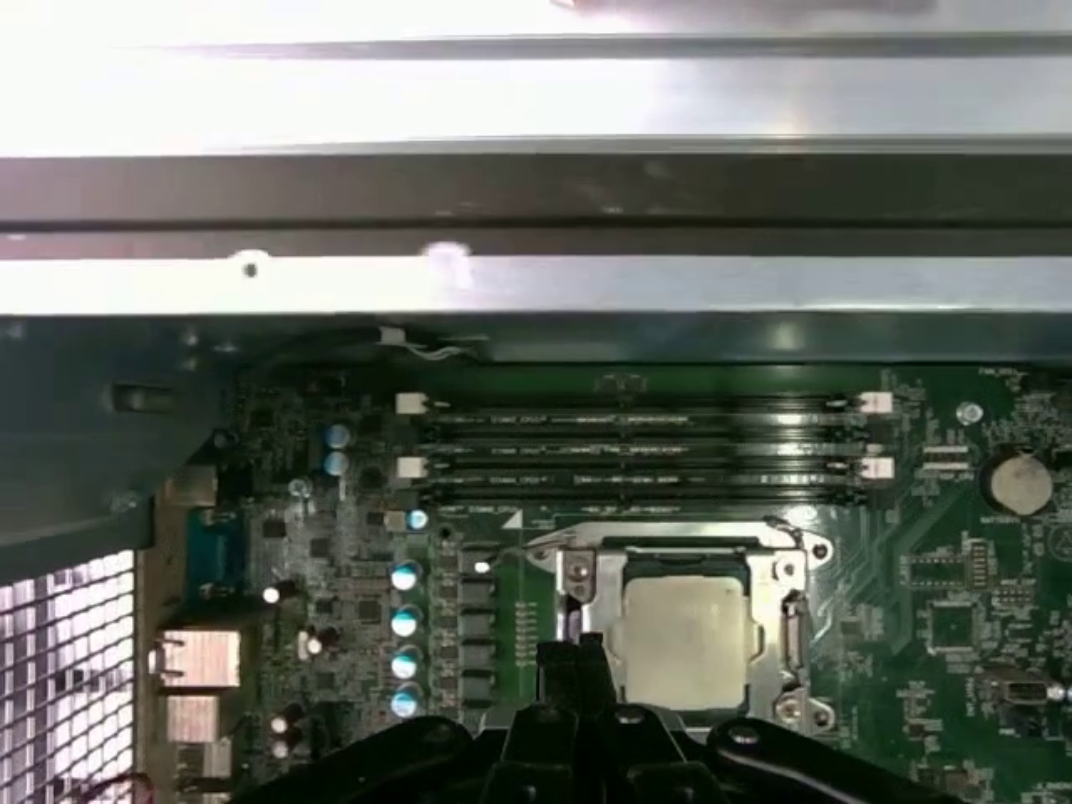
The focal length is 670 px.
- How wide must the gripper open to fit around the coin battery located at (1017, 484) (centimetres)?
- 2.0 cm.
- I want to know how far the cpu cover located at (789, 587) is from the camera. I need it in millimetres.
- 217 mm.
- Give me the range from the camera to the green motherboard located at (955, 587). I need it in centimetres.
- 22.3 cm.
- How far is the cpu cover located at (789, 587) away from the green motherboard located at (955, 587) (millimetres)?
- 59 mm.
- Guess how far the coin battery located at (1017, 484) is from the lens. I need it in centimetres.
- 21.8 cm.
